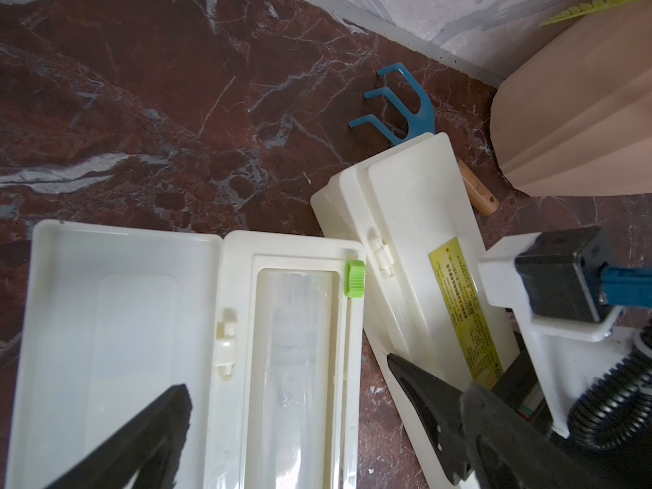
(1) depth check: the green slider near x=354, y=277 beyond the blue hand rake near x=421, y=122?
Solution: No.
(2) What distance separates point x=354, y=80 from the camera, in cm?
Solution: 27.6 centimetres.
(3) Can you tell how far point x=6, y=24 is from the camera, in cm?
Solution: 17.6 centimetres.
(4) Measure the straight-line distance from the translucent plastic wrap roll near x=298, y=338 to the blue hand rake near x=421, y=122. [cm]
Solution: 23.5 centimetres.
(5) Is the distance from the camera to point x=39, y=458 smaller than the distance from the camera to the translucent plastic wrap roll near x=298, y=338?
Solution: Yes.
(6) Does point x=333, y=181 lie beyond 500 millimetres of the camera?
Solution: No.
